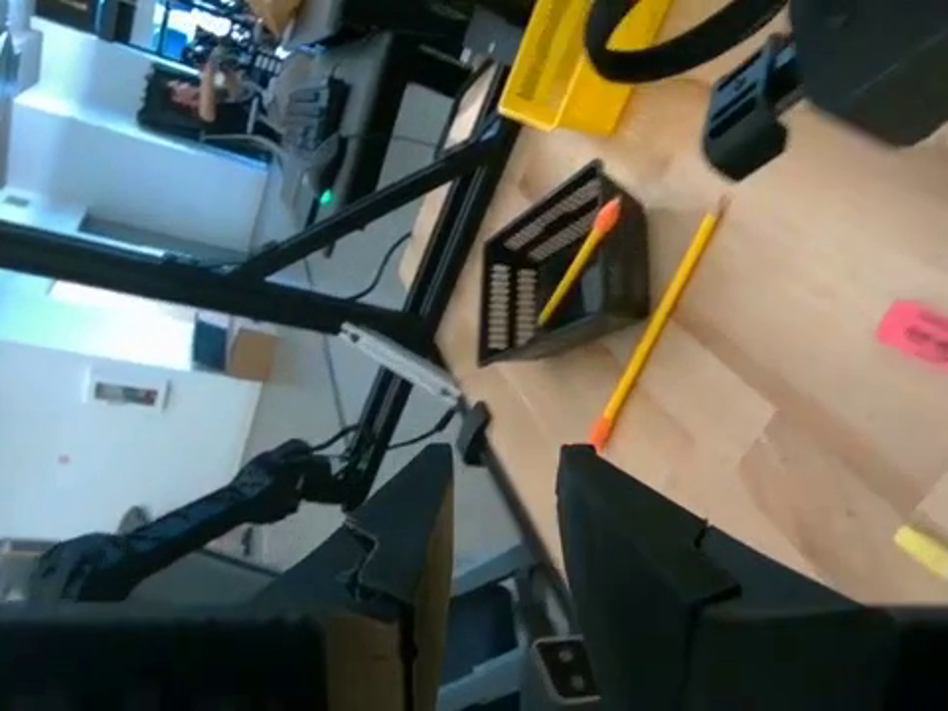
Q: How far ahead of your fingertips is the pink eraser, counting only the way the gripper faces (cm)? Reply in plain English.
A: The fingertips would come level with the pink eraser after a forward move of 16.2 cm.
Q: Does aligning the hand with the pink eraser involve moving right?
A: Yep.
